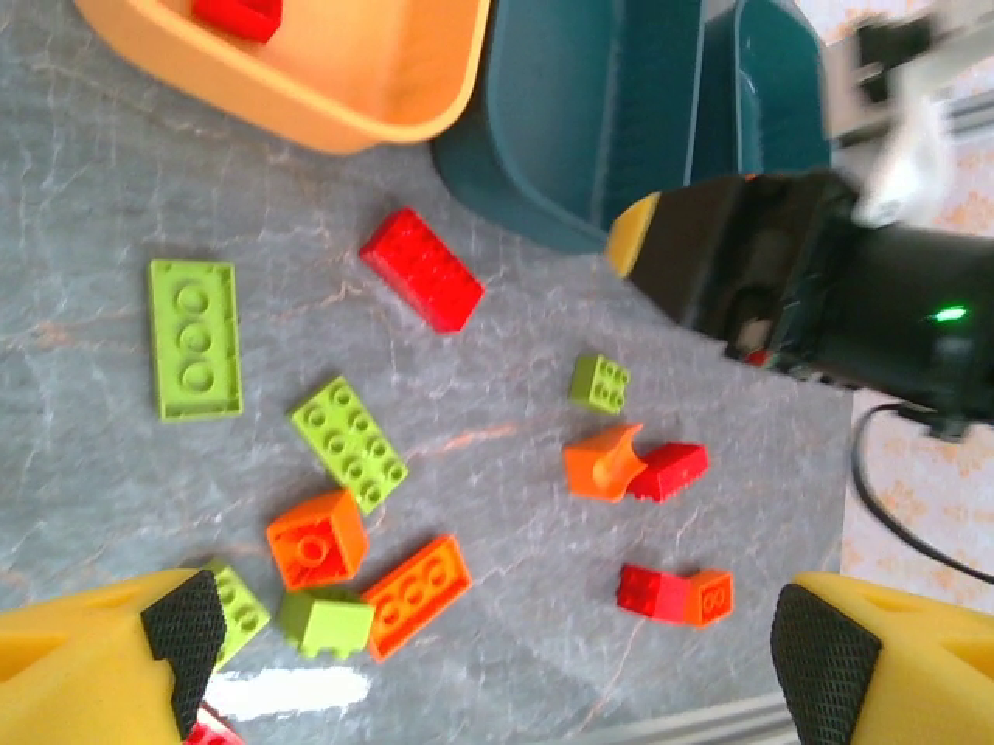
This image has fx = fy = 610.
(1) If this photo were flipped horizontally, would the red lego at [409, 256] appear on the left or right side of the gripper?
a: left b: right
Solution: b
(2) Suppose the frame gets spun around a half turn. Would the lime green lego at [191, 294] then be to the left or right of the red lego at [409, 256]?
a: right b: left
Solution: a
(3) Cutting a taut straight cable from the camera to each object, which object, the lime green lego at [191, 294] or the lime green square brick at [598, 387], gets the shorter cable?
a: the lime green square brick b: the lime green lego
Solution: b
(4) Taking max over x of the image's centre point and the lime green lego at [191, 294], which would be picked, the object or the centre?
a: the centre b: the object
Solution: a
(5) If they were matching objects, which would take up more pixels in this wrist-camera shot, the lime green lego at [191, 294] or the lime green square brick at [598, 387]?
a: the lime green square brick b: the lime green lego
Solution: b
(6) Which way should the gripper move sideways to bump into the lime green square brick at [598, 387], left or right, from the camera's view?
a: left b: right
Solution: b
